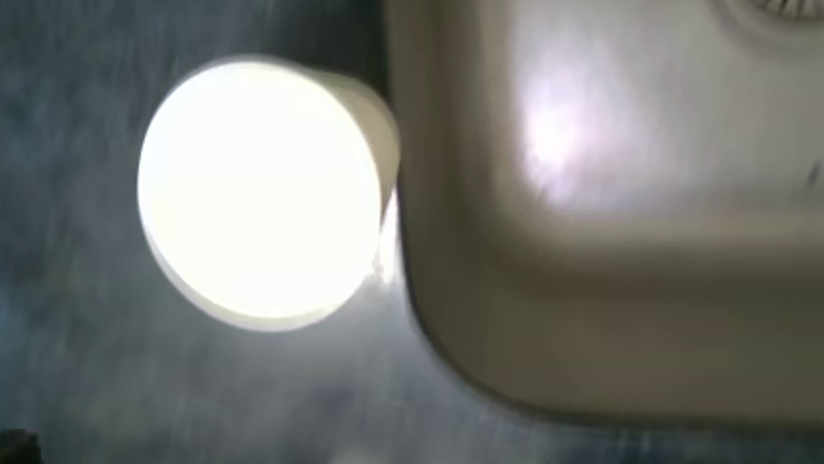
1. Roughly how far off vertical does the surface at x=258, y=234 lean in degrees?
Approximately 88°
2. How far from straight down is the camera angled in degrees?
Approximately 18°
